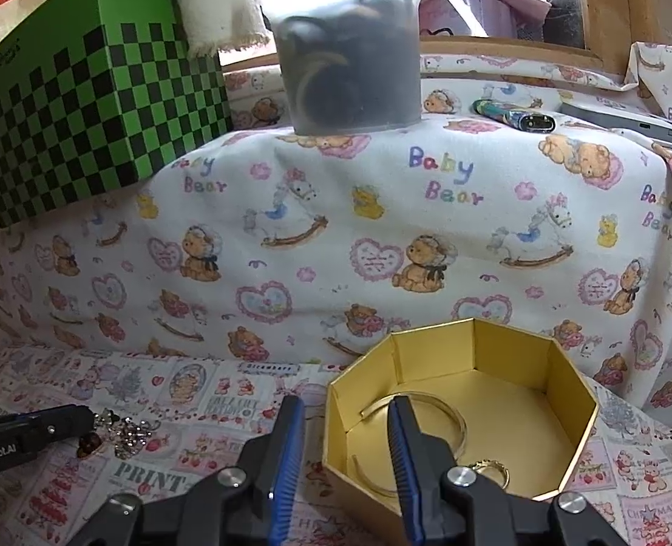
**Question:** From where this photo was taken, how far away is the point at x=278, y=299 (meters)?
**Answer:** ~0.222m.

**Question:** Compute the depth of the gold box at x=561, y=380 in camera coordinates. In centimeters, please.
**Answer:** ~15.6cm.

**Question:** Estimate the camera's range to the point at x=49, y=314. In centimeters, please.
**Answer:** ~27.4cm.

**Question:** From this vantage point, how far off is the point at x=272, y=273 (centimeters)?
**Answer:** ~21.6cm.

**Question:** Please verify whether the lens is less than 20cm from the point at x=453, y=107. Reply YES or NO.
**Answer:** NO.

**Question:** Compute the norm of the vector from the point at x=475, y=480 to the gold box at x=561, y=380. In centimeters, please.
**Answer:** ~11.7cm.

